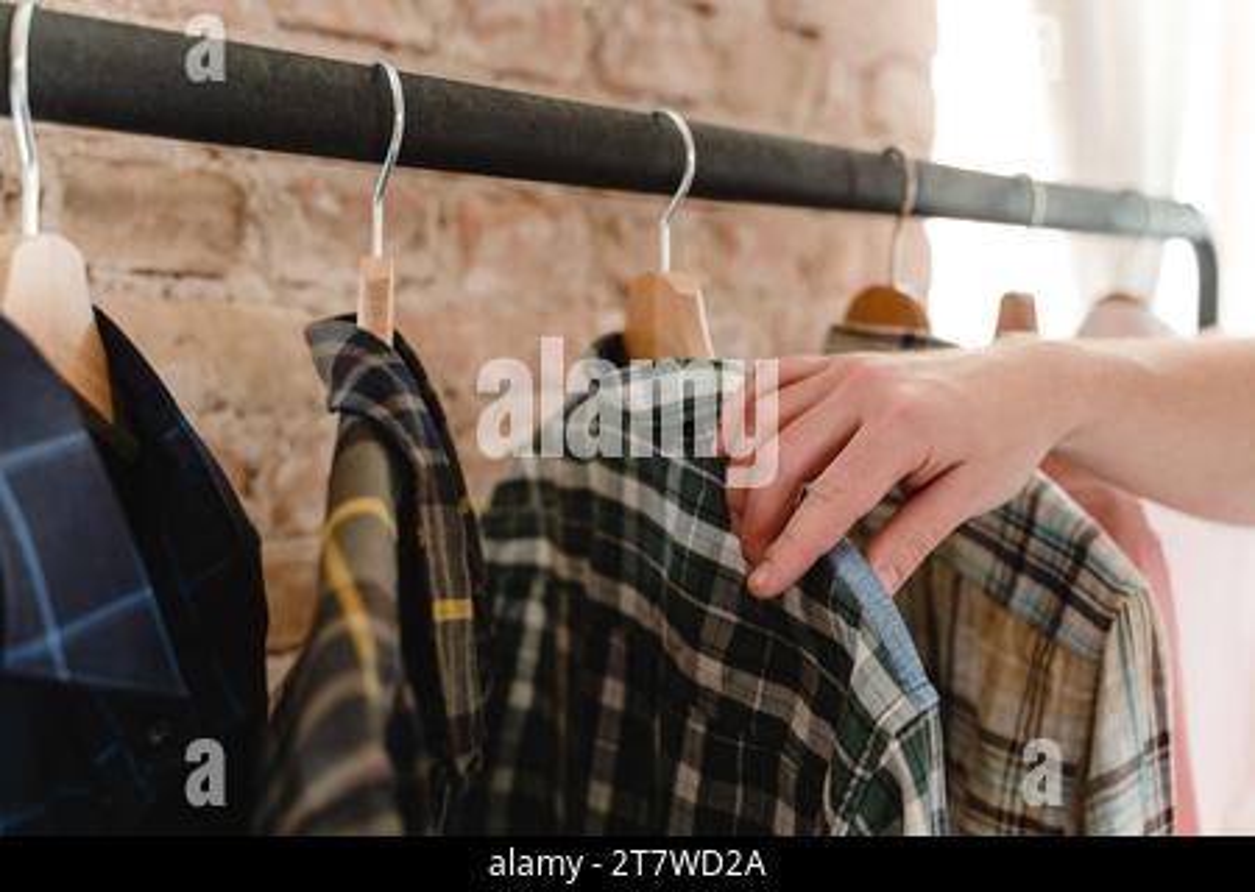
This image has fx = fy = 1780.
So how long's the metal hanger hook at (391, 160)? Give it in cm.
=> 7.2 cm
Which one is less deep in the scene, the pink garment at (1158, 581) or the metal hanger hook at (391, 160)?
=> the metal hanger hook
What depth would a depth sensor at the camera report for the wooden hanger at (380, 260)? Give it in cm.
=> 67.9 cm
